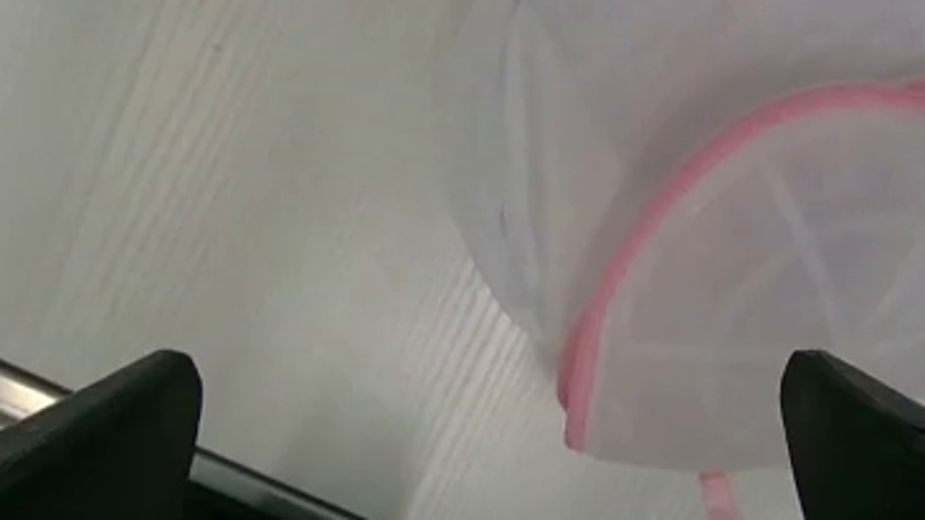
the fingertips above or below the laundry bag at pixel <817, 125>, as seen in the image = below
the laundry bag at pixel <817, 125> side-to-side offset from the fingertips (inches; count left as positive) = -3.7
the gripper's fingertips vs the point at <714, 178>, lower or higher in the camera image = lower
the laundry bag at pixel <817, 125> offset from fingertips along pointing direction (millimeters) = 133
